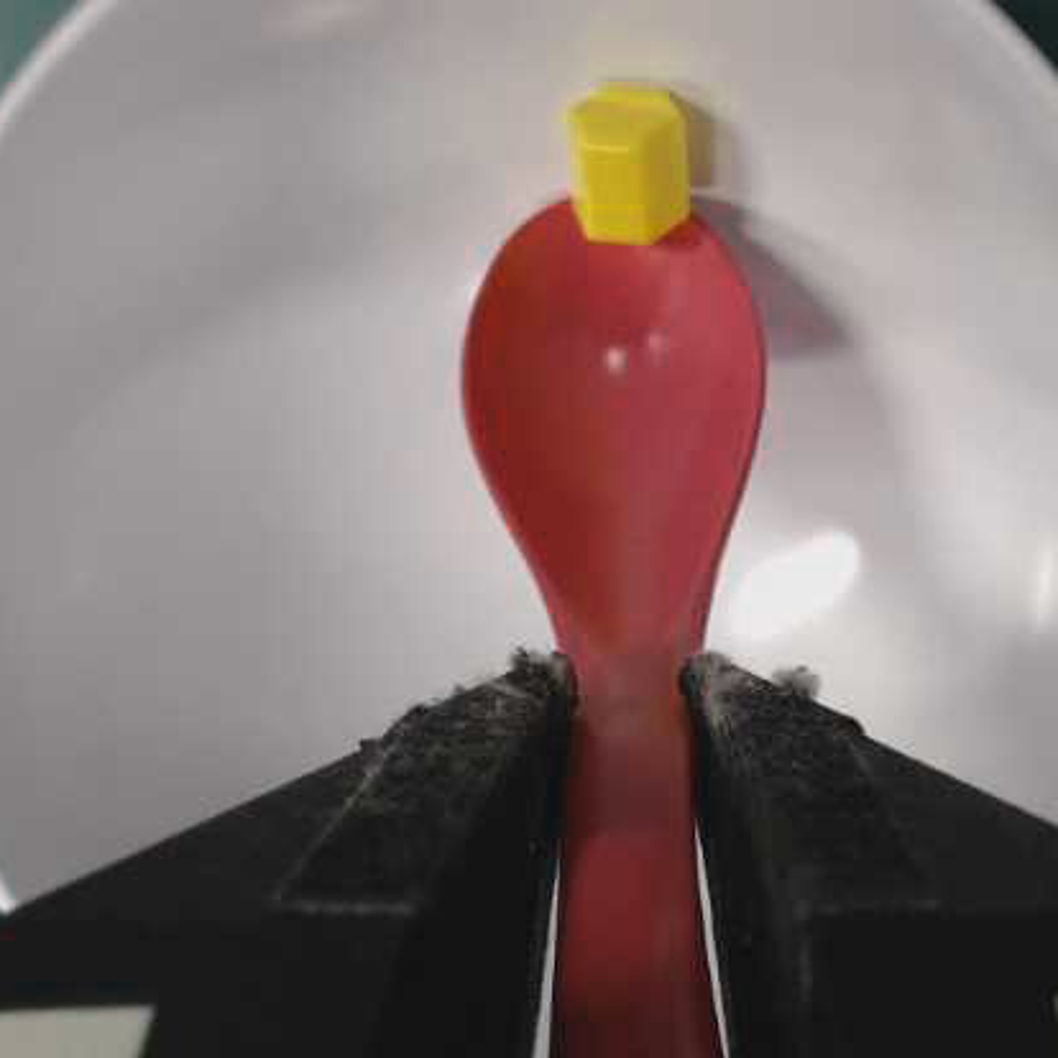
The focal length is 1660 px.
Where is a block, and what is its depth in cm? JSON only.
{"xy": [624, 159], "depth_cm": 18.7}
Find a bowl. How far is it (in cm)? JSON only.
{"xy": [159, 461], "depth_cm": 22.3}
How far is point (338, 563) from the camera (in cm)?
23.7
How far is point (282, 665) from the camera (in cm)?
23.3
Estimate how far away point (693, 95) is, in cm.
20.0
